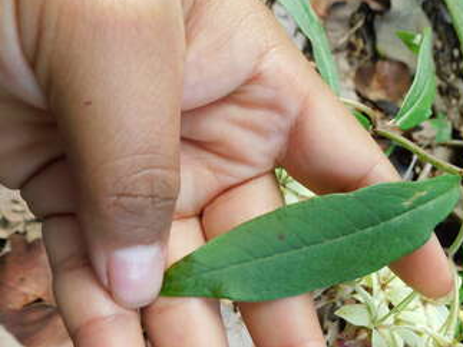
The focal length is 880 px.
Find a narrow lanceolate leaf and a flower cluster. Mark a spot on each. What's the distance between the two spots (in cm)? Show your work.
Narrow lanceolate leaf: pixel (314, 241), depth ≈ 19.6 cm
Flower cluster: pixel (403, 321), depth ≈ 21.7 cm
Difference across the image ≈ 2.9 cm
Depth difference = 21.7 − 19.6 = 2.1 cm
Total distance = √(difference across the image² + depth difference²) = √(2.9² + 2.1²) = 3.6 cm
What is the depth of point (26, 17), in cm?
19.3
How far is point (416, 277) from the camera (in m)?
0.219
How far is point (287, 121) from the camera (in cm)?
23.7
